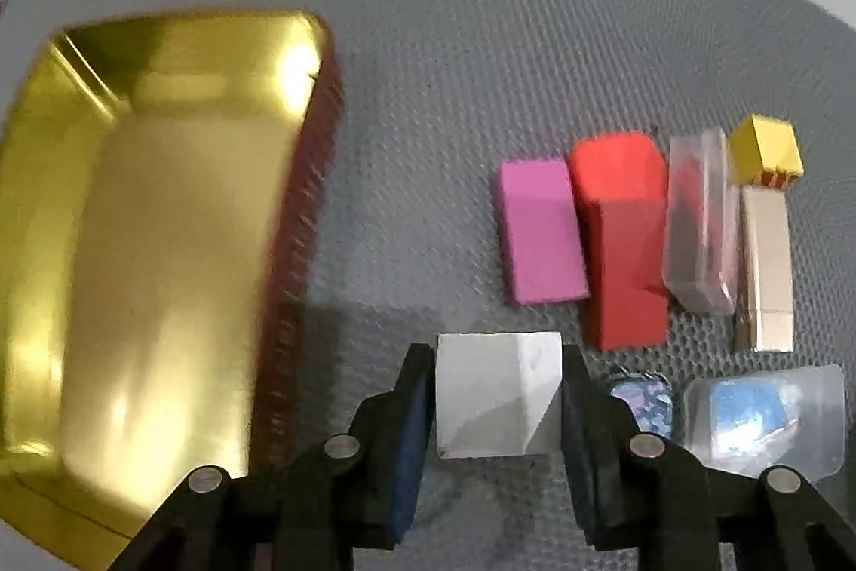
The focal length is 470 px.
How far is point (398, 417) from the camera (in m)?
0.087
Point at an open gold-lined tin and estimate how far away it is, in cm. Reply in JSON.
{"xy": [122, 270], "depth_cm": 16.2}
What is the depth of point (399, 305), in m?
0.178
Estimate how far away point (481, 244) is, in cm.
19.0
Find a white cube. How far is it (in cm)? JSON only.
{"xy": [499, 394], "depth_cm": 10.6}
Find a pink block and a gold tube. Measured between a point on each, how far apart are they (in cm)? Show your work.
Pink block: pixel (541, 232), depth ≈ 17.8 cm
Gold tube: pixel (767, 270), depth ≈ 18.0 cm
Difference across the image ≈ 10.3 cm
Depth difference = 18.0 − 17.8 = 0.2 cm
Total distance = √(difference across the image² + depth difference²) = √(10.3² + 0.2²) = 10.3 cm
